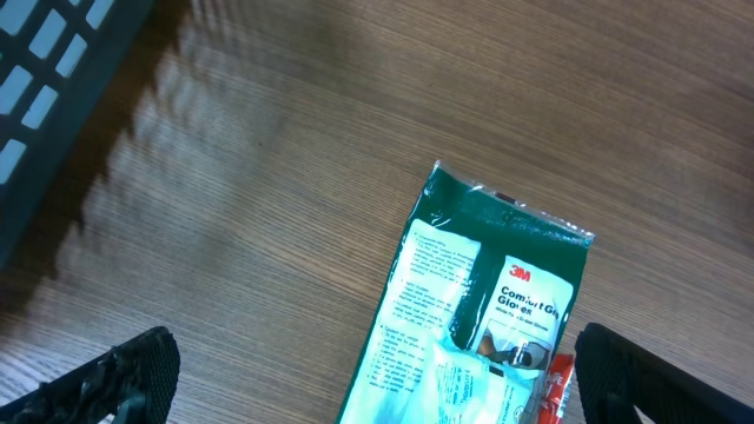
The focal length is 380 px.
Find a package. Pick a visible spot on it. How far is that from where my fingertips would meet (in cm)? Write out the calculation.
Where the fingertips would meet: at (374, 348), depth ≈ 9.5 cm
Package: at (490, 259), depth ≈ 27.2 cm
Forward = object depth − fingertip depth = 27.2 − 9.5 = 17.7 cm
Right of the fingertips ≈ 8.1 cm
Down from the fingertips ≈ -0.1 cm
Straight-line distance = √(forward² + right² + down²) = √(17.7² + 8.1² + (-0.1)²) = 19.5 cm
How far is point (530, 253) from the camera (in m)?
0.277
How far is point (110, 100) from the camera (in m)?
0.283
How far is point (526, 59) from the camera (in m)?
0.319
